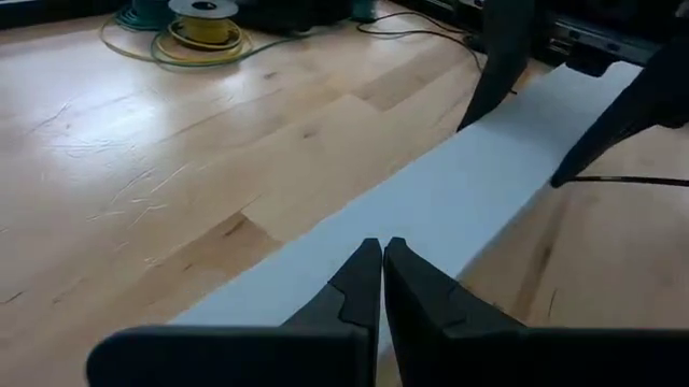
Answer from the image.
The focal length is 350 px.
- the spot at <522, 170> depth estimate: 6.6 inches
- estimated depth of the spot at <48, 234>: 7.4 inches
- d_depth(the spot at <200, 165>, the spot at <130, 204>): 1.4 inches
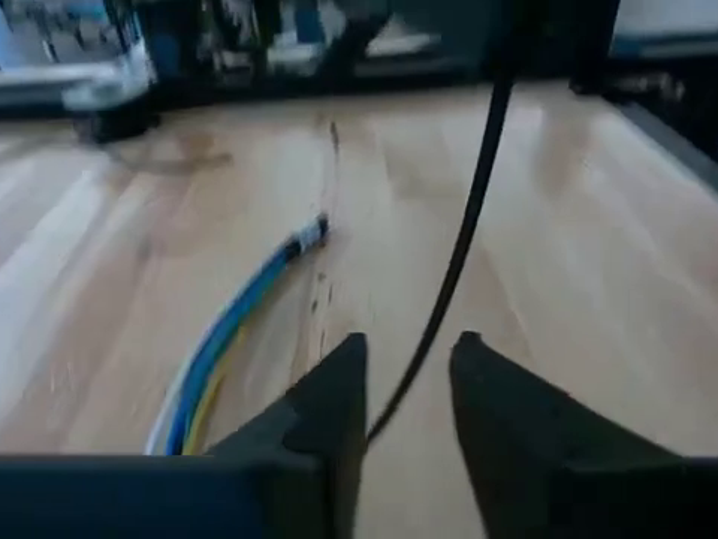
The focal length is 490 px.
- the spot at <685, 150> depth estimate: 12.3 inches
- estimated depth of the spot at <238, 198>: 12.0 inches
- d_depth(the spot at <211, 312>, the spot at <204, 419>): 1.8 inches
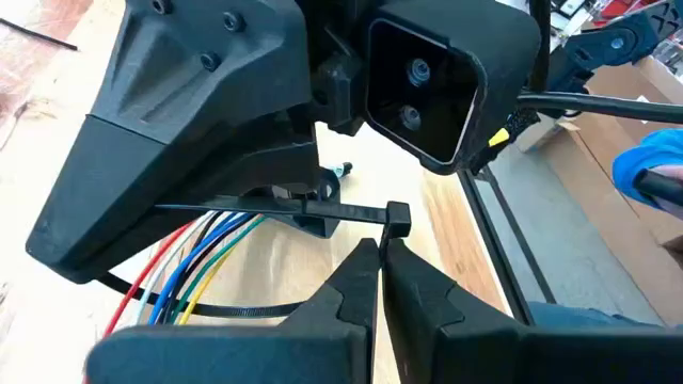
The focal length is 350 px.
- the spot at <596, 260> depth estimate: 79.5 inches
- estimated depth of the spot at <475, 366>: 1.8 inches
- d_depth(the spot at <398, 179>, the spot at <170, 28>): 7.5 inches
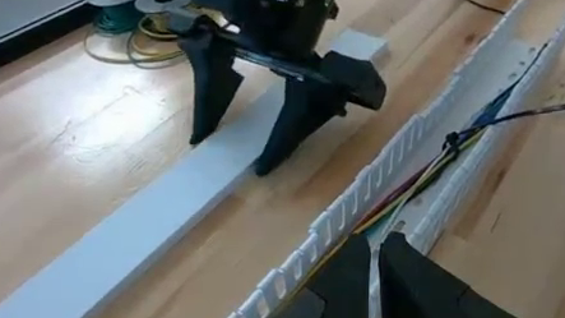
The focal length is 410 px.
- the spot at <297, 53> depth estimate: 11.5 inches
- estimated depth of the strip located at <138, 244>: 11.2 inches
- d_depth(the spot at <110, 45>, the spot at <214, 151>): 5.9 inches
